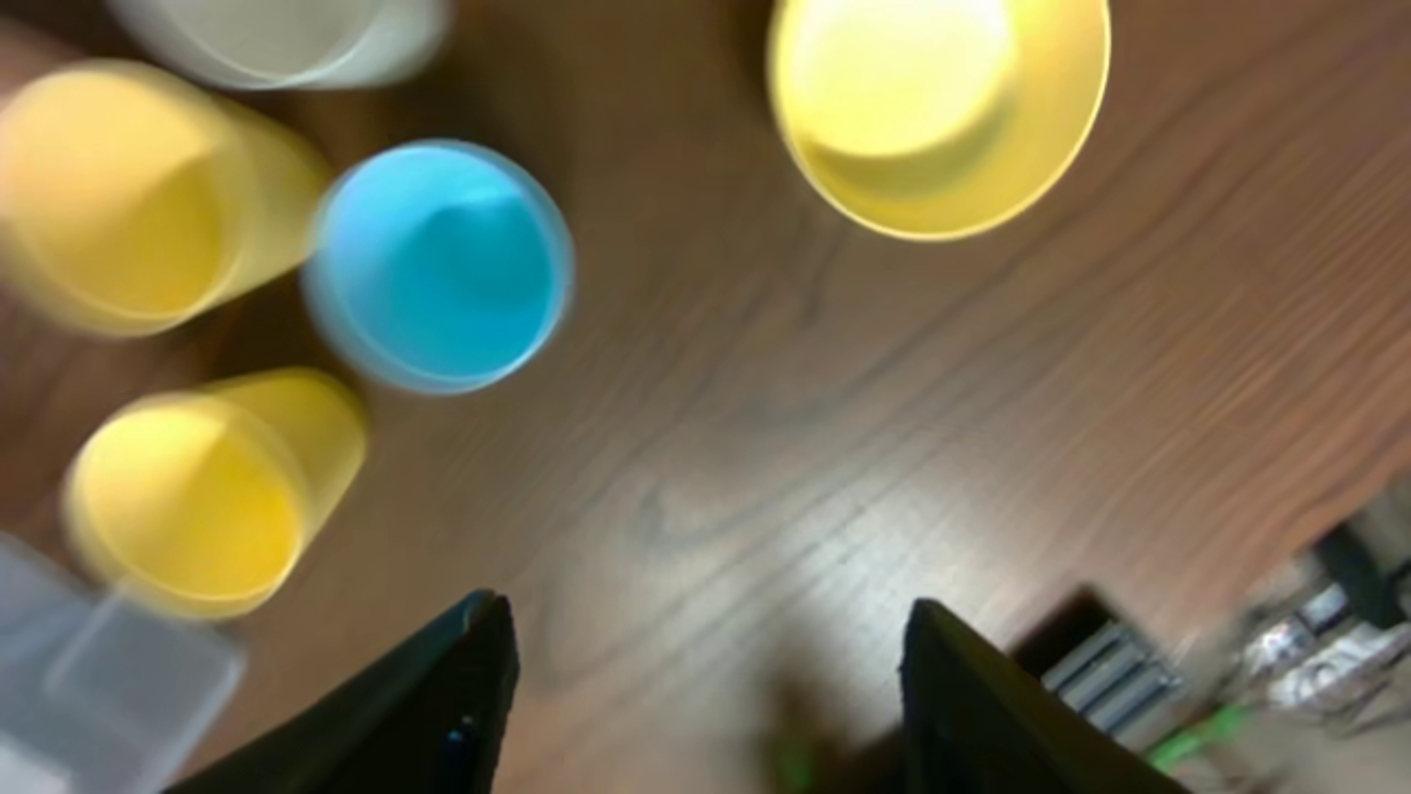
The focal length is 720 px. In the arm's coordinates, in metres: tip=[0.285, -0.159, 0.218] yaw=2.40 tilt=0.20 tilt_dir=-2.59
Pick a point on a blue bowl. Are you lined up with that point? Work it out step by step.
Blue bowl: pixel (437, 274)
Going straight down, the gripper lands at: (672, 354)
Gap right in the picture ≈ -0.095 m
Gap up in the picture ≈ 0.037 m
Picture right, in the arm's axes = (cos(yaw), sin(yaw)) = (cos(2.40), sin(2.40)) = (-0.737, 0.675)
Picture up, in the arm's axes = (-sin(yaw), cos(yaw)) = (-0.675, -0.737)
Move = gap right · picture right + gap up · picture up = -0.095 · (-0.737, 0.675) + 0.037 · (-0.675, -0.737) = (0.045, -0.091) m
Target = tip + move = (0.285, -0.159) + (0.045, -0.091) = (0.330, -0.250) m
Length of the move = √(0.045² + (-0.091)²) = 0.102 m
Lined up (within 0.02 m)? 0.102 ≥ 0.02, so no
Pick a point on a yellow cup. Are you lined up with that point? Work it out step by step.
Yellow cup: pixel (212, 473)
Going straight down, the gripper lands at: (672, 354)
Gap right in the picture ≈ -0.185 m
Gap up in the picture ≈ -0.042 m
Picture right, in the arm's axes = (cos(yaw), sin(yaw)) = (cos(2.40), sin(2.40)) = (-0.737, 0.675)
Picture up, in the arm's axes = (-sin(yaw), cos(yaw)) = (-0.675, -0.737)
Move = gap right · picture right + gap up · picture up = -0.185 · (-0.737, 0.675) + (-0.042) · (-0.675, -0.737) = (0.165, -0.094) m
Target = tip + move = (0.285, -0.159) + (0.165, -0.094) = (0.450, -0.253) m
Length of the move = √(0.165² + (-0.094)²) = 0.190 m
Lined up (within 0.02 m)? 0.190 ≥ 0.02, so no
